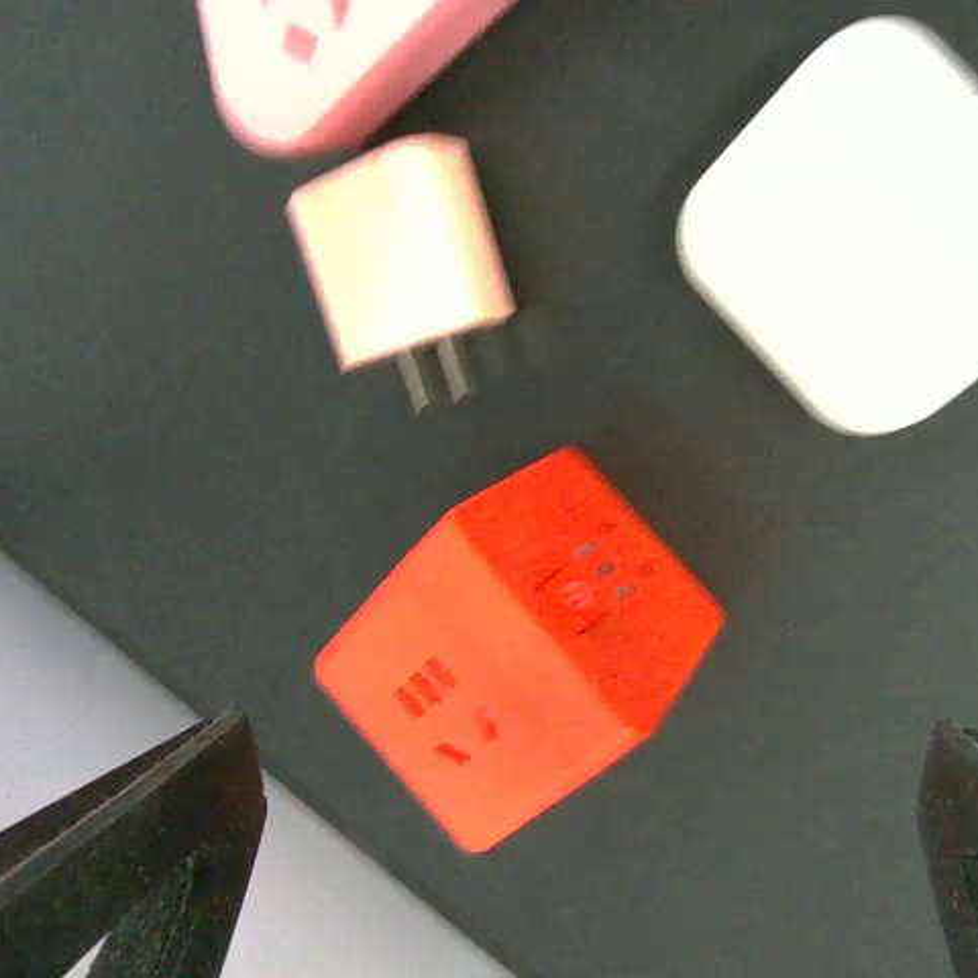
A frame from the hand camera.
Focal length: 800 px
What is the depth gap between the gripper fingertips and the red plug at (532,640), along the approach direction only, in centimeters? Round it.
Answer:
Approx. 5 centimeters.
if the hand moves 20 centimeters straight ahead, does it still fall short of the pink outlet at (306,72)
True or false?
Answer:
False.
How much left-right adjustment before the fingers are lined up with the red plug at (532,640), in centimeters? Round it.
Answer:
1 centimeter left, more or less.
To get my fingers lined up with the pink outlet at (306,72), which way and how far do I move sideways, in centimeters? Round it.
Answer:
6 centimeters left, roughly.
